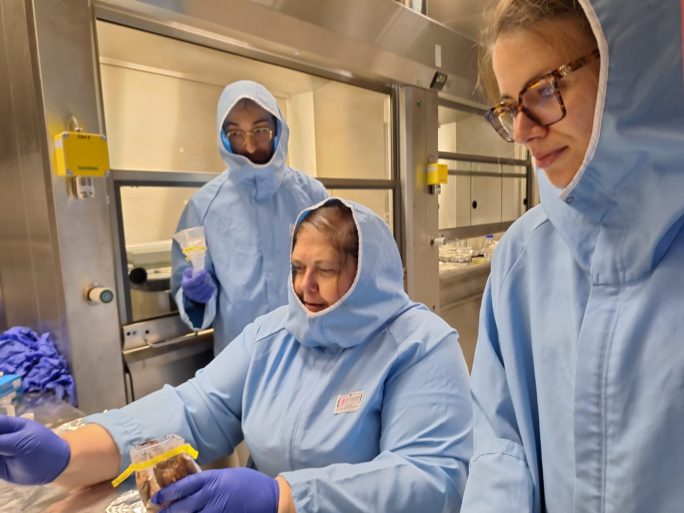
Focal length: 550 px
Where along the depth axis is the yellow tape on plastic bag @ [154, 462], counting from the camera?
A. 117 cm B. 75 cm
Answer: B.
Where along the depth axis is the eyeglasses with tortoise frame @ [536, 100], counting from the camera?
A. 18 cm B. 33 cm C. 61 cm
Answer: C.
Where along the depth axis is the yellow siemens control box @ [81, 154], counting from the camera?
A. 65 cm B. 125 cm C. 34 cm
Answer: B.
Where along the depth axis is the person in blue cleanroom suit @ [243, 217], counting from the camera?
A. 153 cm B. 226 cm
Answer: A.
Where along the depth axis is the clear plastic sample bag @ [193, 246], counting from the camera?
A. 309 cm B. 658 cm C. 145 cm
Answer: C.
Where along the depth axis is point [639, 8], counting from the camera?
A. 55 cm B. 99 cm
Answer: A.
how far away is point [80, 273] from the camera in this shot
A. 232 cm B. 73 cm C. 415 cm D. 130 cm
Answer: D.
